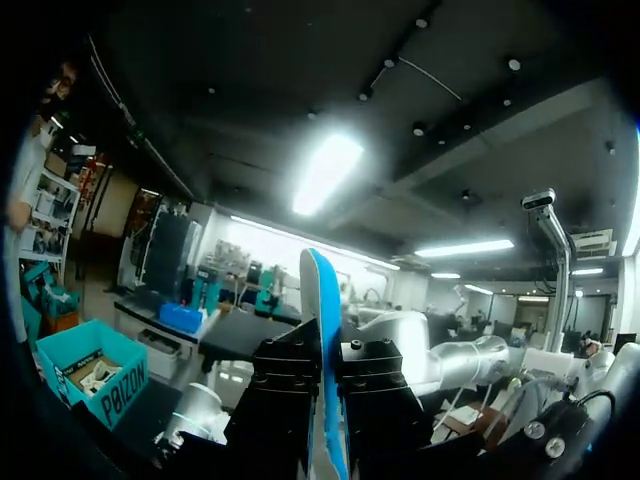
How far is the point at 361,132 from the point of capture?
8.099 ft

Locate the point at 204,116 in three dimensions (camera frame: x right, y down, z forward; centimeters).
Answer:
(-179.9, -189.1, 218.8)

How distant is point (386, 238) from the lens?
244.14 inches

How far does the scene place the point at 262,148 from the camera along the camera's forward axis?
331.8cm

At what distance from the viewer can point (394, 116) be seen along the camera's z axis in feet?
6.699

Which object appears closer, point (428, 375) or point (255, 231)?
point (428, 375)

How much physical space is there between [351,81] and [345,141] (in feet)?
2.598

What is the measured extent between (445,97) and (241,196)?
5.703 metres

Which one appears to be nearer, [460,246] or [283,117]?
[283,117]

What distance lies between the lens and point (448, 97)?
1.488m

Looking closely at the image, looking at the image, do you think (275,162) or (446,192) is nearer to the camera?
(446,192)

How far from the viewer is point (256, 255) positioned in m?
5.903

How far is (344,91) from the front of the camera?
1892 mm

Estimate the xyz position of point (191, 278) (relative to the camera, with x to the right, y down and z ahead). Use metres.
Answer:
(-1.355, 0.298, 1.733)

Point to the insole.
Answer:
(322, 331)

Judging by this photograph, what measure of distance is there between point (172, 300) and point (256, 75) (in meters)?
2.608

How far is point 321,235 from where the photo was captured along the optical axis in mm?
6149

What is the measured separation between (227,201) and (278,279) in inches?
209.66
